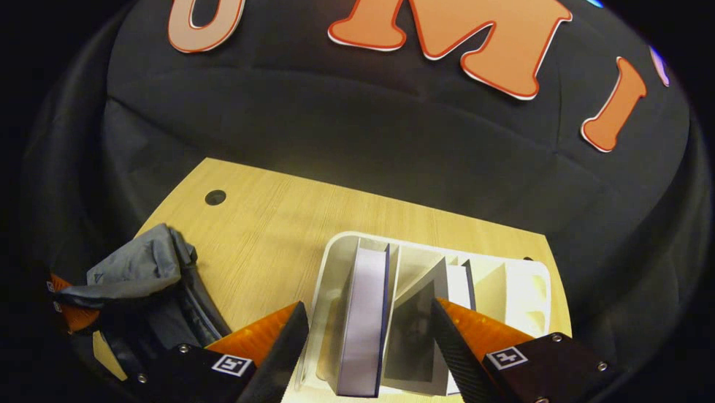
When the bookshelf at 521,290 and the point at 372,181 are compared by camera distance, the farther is the point at 372,181.
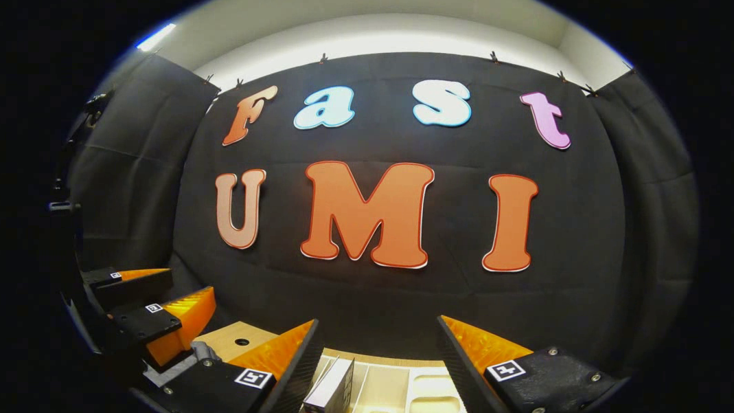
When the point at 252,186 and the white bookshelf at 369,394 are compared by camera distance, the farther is the point at 252,186.
